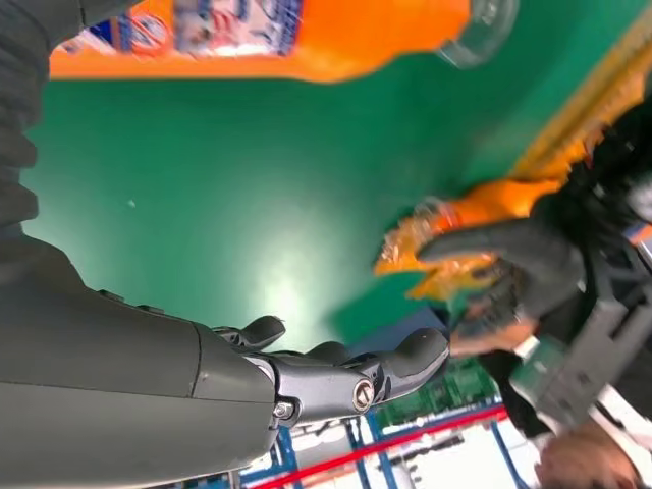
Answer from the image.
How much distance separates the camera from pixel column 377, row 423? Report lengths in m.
Its depth is about 2.422 m.
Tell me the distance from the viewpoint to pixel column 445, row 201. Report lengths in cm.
It's roughly 49.5 cm from the lens.
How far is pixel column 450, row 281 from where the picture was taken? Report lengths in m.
Looks like 0.679 m.
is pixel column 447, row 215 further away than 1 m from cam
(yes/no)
no
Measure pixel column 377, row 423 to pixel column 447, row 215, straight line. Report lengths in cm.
That's roughly 219.6 cm.
